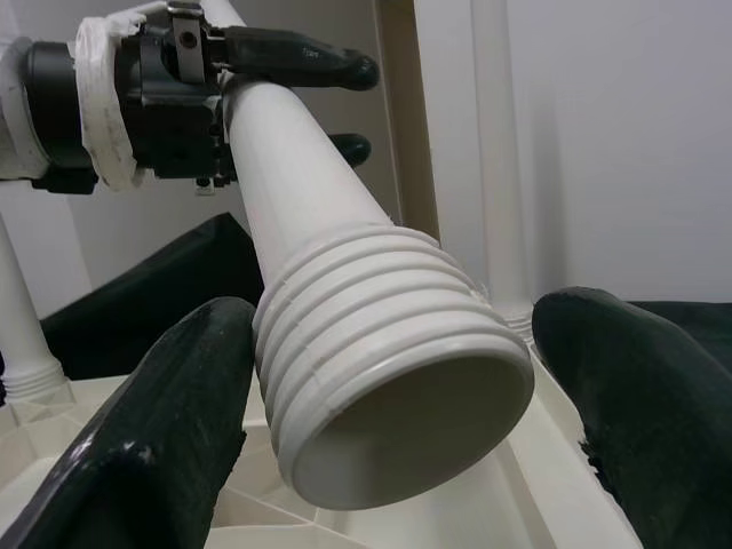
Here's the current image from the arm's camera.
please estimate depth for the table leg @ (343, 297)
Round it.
It's roughly 7 cm from the lens.
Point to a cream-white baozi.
There isn't a cream-white baozi in this view.
